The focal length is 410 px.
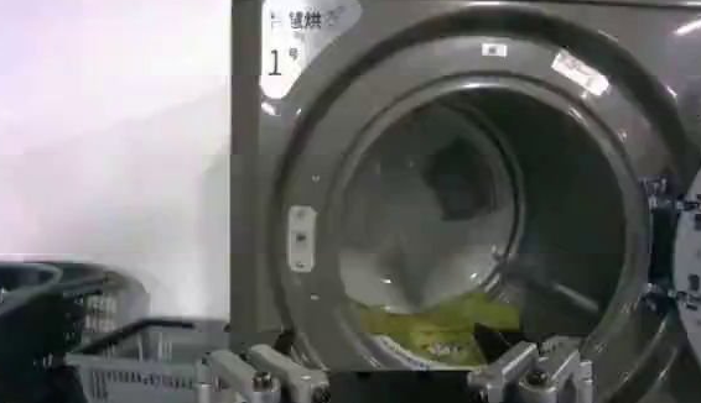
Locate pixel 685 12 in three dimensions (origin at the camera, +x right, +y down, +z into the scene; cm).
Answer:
(15.7, -8.8, 18.7)

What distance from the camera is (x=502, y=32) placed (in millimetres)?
195

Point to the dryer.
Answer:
(336, 139)

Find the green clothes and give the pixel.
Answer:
[440, 330]

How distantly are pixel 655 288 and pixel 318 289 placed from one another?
0.527ft

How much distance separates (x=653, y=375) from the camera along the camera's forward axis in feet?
0.625

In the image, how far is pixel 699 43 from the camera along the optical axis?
184 mm

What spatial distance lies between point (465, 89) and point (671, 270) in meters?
0.129

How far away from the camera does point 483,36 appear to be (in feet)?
0.642

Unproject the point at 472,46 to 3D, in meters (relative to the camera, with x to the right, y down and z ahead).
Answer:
(0.058, -0.074, 0.195)

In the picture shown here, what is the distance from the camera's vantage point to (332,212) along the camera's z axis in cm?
19.0

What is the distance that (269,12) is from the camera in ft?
0.615

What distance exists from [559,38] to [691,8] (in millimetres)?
62

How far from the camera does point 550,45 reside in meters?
0.193

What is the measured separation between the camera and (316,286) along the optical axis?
0.628ft
